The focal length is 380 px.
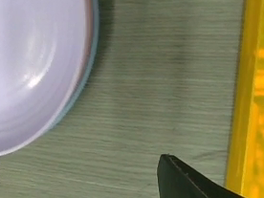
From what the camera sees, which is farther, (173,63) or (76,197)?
(76,197)

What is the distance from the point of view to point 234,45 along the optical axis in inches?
10.08

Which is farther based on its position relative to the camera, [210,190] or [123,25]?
[123,25]

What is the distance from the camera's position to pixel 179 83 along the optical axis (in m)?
0.27

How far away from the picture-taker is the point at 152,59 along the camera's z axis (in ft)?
0.88

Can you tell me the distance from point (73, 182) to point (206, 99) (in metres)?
0.12

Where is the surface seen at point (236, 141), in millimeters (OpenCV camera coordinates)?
(68, 28, 256)

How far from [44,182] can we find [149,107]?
4.34 inches

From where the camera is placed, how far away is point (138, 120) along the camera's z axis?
0.28m

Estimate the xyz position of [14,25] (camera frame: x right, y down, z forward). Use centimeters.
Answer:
(-8.6, -5.4, 26.9)

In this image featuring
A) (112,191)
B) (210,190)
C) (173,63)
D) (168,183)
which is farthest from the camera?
(112,191)

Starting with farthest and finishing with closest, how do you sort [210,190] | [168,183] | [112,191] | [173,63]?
[112,191], [173,63], [168,183], [210,190]

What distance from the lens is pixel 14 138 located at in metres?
0.26

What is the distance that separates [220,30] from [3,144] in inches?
6.71

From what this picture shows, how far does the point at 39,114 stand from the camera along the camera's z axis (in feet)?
0.87

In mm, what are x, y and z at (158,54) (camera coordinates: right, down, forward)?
(18, -31, 267)

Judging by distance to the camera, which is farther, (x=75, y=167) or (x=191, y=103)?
(x=75, y=167)

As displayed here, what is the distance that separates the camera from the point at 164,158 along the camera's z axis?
14.4 cm

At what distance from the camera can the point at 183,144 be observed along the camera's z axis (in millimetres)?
274

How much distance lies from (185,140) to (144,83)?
0.163 feet

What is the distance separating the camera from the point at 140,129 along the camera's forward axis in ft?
0.92

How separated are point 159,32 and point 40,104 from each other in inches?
3.87

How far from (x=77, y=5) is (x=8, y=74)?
0.258 feet
